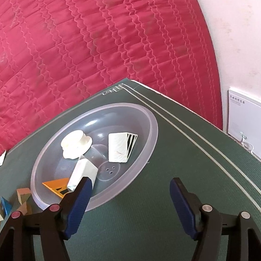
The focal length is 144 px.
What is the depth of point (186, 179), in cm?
14.8
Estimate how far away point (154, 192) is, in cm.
15.2
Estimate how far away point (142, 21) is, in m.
0.410
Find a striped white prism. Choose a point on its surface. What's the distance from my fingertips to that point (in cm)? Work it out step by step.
Where the fingertips would meet: pixel (131, 180), depth ~ 12.9 cm
Striped white prism: pixel (121, 150), depth ~ 20.2 cm
Ahead = object depth - fingertip depth = 20.2 - 12.9 = 7.3 cm
Right of the fingertips ~ -1.4 cm
Down from the fingertips ~ -2.3 cm
Distance = sqrt(ahead**2 + right**2 + down**2) = sqrt(7.3**2 + (-1.4)**2 + (-2.3)**2) = 7.8 cm
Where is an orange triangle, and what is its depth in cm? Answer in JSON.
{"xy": [56, 185], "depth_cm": 16.2}
